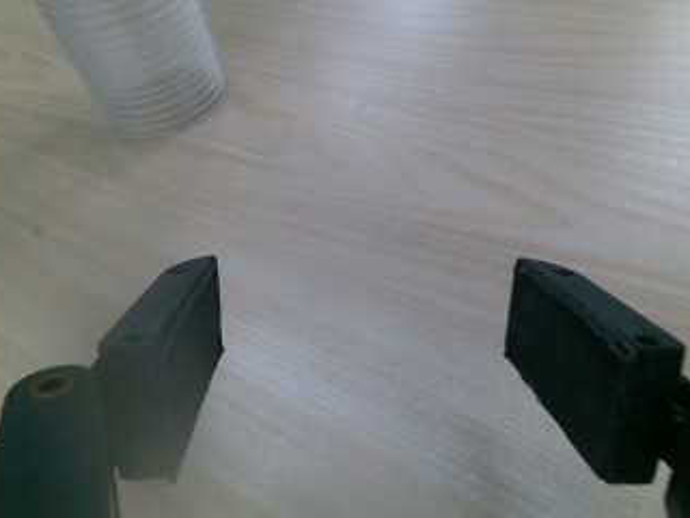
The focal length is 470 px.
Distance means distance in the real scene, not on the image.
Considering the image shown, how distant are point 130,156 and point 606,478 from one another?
9.08 inches

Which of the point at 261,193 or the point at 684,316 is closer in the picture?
the point at 684,316

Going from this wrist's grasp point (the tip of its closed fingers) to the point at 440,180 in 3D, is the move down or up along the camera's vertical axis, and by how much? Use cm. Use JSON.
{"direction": "up", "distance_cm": 3.9}

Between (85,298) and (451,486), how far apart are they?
0.15 m

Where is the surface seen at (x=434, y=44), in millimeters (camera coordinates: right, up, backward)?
(49, 117, -257)

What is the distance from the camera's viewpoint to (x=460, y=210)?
184 millimetres

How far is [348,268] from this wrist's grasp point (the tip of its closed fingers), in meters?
0.06

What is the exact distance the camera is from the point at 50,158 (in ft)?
0.78

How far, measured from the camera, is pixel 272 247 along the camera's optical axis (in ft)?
0.60

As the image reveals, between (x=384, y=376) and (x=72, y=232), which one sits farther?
(x=72, y=232)

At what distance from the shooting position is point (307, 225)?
0.19 m

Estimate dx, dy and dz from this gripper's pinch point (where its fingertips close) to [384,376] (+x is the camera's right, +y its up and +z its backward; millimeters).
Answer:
(9, -30, -34)

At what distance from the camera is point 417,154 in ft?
0.68

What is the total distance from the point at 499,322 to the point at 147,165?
0.17 meters

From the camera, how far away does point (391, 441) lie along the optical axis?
0.14 metres

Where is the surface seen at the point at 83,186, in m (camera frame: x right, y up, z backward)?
(-0.126, 0.035, -0.219)

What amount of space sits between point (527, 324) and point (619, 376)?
0.085 feet

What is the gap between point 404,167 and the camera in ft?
0.66

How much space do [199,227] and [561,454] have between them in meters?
0.15

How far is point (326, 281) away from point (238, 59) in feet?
0.56

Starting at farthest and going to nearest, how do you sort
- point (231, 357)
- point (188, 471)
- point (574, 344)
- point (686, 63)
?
point (686, 63), point (231, 357), point (188, 471), point (574, 344)

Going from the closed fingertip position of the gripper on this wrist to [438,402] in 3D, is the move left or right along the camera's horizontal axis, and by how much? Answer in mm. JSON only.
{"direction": "right", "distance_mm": 24}

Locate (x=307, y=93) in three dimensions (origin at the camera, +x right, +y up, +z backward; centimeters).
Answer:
(-2.0, 8.6, -24.4)

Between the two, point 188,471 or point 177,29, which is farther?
point 177,29

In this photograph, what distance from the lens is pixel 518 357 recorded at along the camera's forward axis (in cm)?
10.0

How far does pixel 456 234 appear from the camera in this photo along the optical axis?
177mm

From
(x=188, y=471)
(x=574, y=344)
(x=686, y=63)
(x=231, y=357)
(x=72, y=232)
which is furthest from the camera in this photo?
(x=686, y=63)
